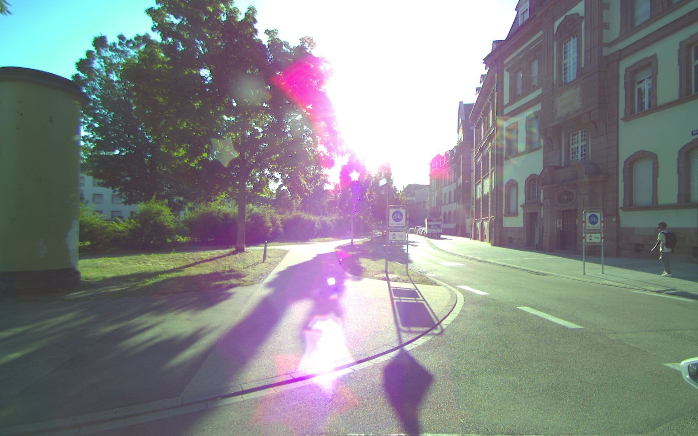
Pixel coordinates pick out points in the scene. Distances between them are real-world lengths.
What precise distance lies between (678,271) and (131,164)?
56.0m

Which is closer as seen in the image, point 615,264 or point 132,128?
point 615,264

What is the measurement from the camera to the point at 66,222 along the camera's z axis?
7.40 meters

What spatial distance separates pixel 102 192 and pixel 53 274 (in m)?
81.7

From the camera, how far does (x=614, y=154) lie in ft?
60.3

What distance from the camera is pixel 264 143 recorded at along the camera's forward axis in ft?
57.6

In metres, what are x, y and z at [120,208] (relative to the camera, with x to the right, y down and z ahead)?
(-48.28, -2.56, 74.82)

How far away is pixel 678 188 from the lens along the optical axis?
15.3m

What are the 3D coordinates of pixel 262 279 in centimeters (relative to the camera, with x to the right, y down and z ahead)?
(-213, 134, 853)

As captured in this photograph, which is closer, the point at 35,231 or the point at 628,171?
the point at 35,231

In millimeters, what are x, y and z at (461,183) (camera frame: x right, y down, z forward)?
(18641, -6101, 60714)

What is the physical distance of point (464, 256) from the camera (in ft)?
57.8

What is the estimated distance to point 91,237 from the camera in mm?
16384

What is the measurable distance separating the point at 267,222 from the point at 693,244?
2394 centimetres

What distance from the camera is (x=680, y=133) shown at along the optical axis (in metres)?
15.2

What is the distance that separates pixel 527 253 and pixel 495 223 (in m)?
11.0

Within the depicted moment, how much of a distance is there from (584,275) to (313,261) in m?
9.01

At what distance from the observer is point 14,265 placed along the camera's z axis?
22.2 ft

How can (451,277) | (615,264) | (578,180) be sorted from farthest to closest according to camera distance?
(578,180) → (615,264) → (451,277)

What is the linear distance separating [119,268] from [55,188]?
3529 millimetres

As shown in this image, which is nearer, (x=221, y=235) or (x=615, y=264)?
(x=615, y=264)

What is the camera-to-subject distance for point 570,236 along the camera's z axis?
21.2 m

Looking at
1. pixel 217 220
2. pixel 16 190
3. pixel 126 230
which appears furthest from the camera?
pixel 217 220
